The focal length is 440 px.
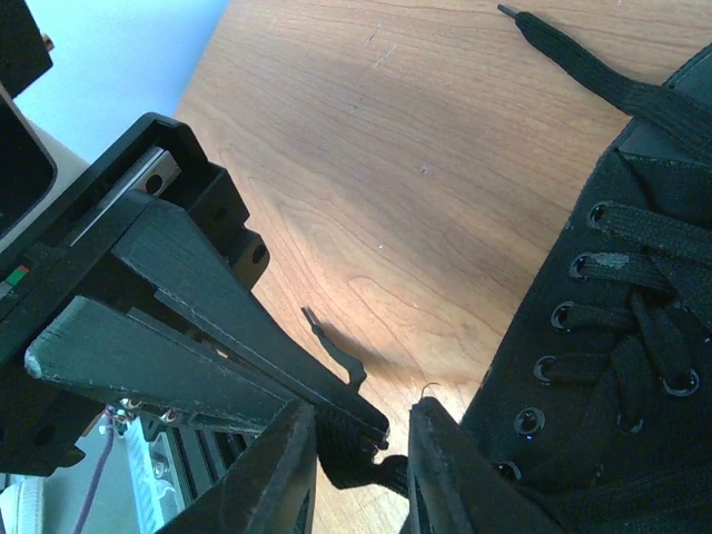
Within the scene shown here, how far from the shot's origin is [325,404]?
0.329ft

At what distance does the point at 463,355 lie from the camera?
20.0 centimetres

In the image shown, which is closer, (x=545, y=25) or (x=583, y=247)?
(x=583, y=247)

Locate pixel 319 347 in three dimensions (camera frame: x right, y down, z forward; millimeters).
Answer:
(-23, 50, 269)

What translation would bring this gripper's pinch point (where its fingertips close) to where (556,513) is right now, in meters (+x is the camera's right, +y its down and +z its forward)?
(0.045, 0.023, 0.003)

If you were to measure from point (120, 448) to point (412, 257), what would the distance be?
15.23 inches

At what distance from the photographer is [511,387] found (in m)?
0.131

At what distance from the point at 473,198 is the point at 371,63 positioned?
0.480ft

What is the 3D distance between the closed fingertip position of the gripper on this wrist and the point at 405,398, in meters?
0.127

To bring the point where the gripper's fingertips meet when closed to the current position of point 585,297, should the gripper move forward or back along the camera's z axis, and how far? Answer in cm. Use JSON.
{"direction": "forward", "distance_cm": 3.0}

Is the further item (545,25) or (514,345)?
(545,25)

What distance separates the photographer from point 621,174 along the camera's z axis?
0.129 m

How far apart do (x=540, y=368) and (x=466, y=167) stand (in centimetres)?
12.7

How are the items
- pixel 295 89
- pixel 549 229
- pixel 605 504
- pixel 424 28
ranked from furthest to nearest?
1. pixel 295 89
2. pixel 424 28
3. pixel 549 229
4. pixel 605 504

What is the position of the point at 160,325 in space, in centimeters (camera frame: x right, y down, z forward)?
(-4.6, 1.4, 10.1)

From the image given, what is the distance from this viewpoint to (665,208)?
116 mm

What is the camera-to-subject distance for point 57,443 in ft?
0.403

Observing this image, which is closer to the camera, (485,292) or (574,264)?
(574,264)

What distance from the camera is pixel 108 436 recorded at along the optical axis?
0.453 m

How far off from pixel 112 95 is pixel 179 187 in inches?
22.06

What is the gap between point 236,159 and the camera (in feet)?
1.365

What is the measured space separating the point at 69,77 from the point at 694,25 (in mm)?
644

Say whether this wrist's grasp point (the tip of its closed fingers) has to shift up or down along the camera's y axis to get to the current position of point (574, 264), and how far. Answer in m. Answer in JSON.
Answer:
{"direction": "up", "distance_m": 0.034}

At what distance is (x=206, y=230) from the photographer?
0.477 feet

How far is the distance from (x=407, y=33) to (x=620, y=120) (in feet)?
0.528

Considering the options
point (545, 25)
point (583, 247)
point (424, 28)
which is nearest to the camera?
point (583, 247)

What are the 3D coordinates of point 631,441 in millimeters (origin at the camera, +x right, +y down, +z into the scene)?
(70, 45, 110)
